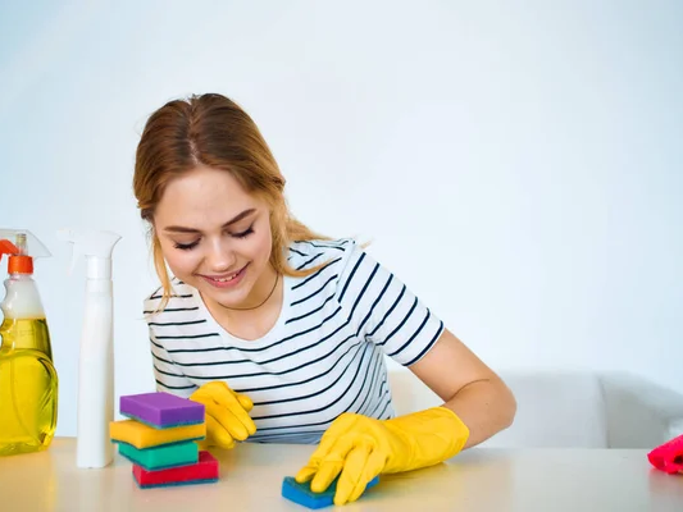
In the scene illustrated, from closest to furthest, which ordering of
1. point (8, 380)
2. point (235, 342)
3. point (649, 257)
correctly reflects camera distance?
point (8, 380) < point (235, 342) < point (649, 257)

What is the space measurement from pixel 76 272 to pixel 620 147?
1580 mm

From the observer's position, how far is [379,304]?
3.59 ft

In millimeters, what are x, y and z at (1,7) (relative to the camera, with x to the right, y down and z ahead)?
(-997, -731, 2094)

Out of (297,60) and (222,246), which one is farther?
(297,60)

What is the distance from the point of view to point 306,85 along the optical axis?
206 centimetres

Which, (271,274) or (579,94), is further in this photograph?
(579,94)

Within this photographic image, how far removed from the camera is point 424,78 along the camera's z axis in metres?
2.01

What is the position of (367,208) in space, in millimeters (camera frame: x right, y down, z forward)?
(72, -136, 2036)

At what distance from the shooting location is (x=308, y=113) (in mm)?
2055

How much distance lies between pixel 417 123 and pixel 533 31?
40cm

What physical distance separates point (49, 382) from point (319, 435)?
473 mm

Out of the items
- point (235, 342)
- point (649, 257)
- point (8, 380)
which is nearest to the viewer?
point (8, 380)

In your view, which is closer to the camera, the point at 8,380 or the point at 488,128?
the point at 8,380

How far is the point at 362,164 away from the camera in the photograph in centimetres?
204

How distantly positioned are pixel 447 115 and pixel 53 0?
3.94ft

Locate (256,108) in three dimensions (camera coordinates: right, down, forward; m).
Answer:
(-0.24, -0.43, 2.07)

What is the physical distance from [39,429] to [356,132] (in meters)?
1.36

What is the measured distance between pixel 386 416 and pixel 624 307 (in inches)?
37.0

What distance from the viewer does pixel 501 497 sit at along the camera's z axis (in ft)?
2.29

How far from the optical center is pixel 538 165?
1962 mm

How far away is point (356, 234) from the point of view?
2.02m

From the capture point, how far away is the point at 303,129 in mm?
2057
